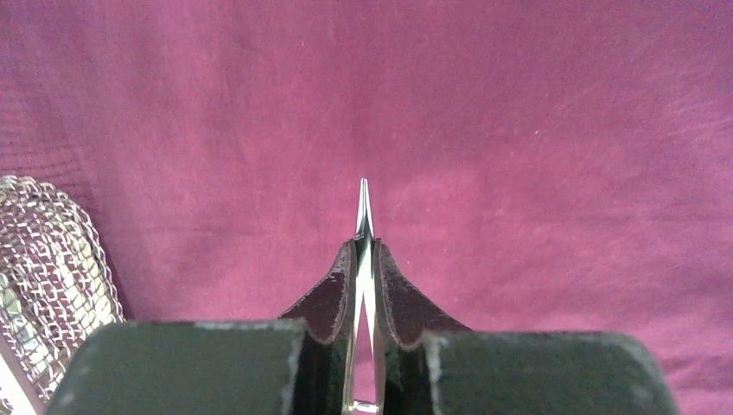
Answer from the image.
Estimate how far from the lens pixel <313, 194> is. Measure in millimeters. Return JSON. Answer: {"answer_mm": 171}
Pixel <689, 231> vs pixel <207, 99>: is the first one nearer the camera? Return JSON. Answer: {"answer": false}
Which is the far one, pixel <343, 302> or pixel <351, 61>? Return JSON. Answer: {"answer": "pixel <351, 61>"}
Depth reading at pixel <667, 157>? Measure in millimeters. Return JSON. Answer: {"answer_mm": 172}
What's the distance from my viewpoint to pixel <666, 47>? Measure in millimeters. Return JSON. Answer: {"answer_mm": 153}
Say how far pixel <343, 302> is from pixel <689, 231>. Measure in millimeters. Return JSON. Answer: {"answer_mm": 198}
